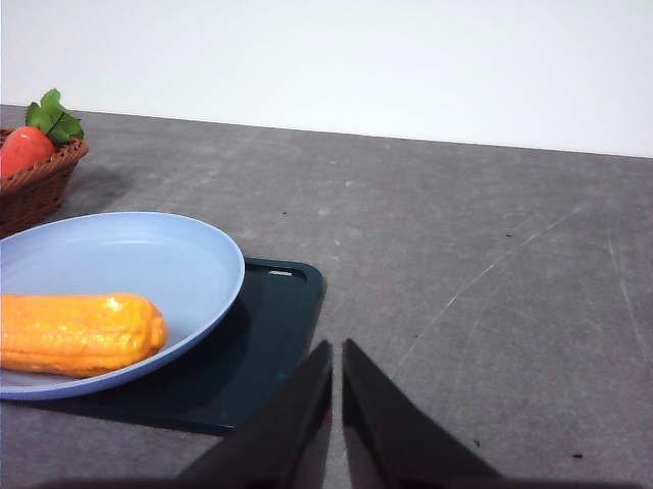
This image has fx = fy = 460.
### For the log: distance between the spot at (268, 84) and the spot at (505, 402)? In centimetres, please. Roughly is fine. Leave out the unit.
57

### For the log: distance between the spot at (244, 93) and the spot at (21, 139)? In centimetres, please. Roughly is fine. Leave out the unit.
35

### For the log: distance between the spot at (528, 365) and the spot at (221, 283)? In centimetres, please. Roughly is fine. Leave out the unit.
22

